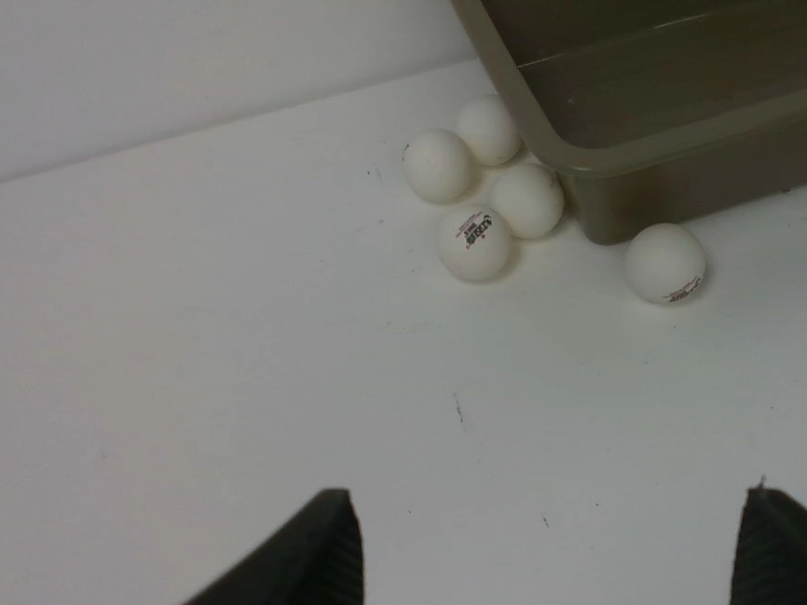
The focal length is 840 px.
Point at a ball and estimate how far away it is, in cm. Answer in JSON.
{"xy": [664, 254], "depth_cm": 41.4}
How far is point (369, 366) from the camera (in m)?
0.425
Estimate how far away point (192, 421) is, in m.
0.410
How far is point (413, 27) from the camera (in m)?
0.545
